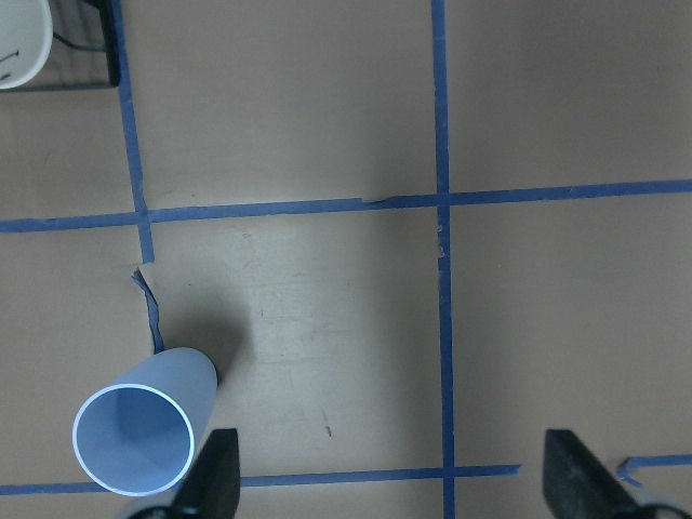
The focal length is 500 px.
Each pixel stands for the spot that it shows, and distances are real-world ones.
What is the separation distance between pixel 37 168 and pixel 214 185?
0.461ft

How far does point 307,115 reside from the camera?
15.25 inches

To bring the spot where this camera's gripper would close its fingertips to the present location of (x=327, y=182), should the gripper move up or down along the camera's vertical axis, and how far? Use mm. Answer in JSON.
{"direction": "up", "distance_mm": 120}

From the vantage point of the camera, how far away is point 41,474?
44.4cm

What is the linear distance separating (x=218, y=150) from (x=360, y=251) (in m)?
0.137

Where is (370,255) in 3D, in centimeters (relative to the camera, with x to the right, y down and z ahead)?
(1.7, -0.5, 40.7)

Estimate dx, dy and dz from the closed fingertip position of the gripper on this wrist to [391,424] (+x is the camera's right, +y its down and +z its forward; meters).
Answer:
(0.025, 0.083, 0.273)

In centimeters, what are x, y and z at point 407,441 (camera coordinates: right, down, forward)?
(5.1, 15.7, 43.6)

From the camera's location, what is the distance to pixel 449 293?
412 millimetres

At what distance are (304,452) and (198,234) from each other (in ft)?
0.685

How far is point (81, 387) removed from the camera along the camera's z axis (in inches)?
16.90

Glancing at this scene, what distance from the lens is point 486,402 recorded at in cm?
42.9

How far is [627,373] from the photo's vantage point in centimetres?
42.3

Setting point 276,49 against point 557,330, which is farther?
point 557,330

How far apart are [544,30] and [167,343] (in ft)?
1.272

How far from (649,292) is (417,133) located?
0.756 feet

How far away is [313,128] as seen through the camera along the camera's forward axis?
0.389m

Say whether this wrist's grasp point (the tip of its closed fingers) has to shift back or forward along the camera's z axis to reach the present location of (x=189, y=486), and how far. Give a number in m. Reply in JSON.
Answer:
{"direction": "back", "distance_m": 0.047}

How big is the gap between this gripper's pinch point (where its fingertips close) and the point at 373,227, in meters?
0.257

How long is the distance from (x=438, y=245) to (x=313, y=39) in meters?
0.186

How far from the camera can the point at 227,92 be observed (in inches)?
15.15

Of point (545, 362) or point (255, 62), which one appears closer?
point (255, 62)

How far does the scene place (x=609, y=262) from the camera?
40.6cm

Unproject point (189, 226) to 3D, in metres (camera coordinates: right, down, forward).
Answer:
(-0.128, -0.028, 0.403)

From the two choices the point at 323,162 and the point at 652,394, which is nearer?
the point at 323,162
